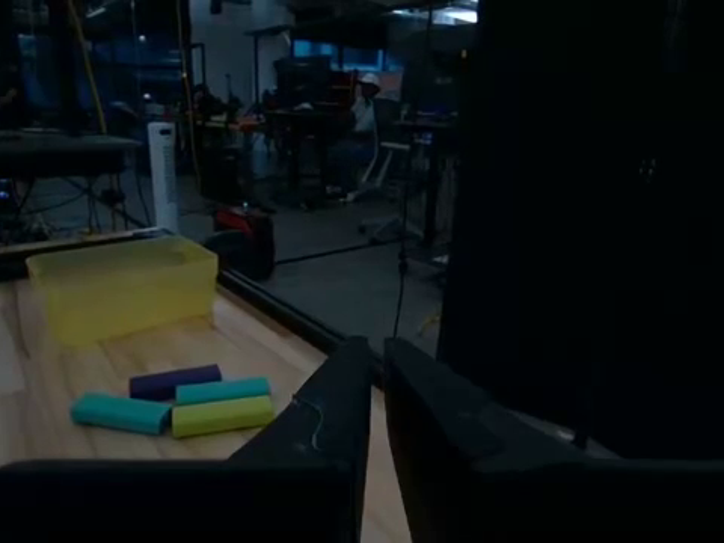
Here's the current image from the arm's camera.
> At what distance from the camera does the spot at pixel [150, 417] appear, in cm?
35.4
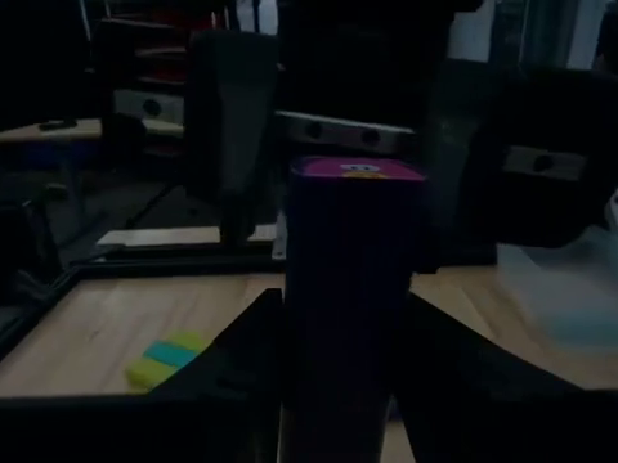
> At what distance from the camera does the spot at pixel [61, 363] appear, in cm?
42.8
